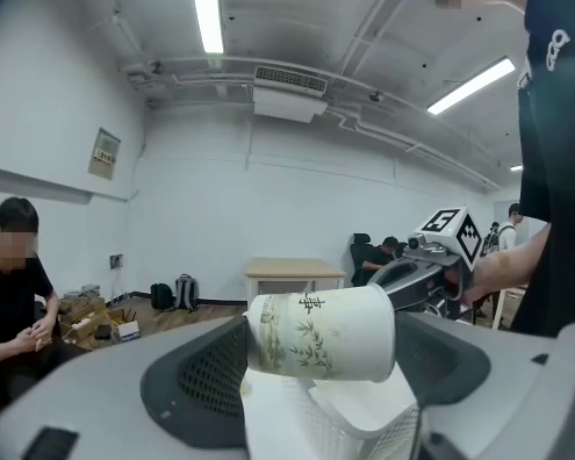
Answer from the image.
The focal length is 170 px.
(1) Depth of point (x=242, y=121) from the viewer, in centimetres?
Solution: 256.1 centimetres.
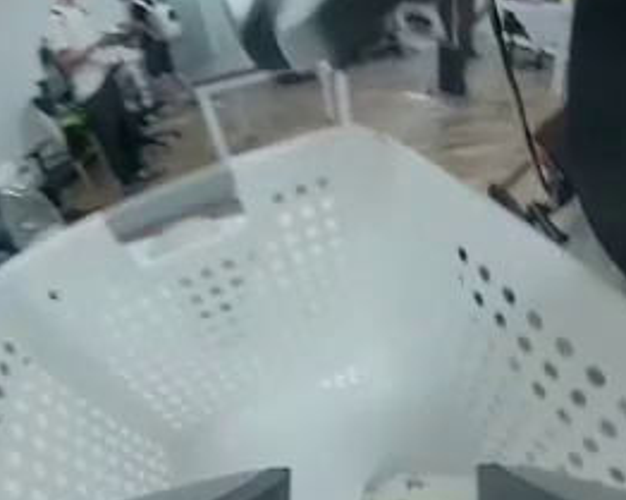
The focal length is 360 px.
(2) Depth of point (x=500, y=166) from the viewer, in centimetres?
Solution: 205.4 centimetres.
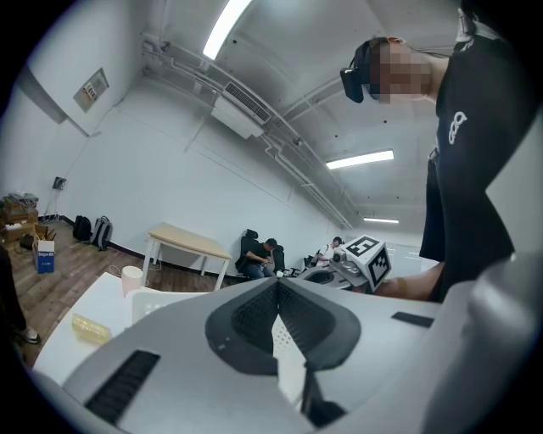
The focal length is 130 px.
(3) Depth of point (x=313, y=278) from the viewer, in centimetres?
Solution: 23.9 centimetres.
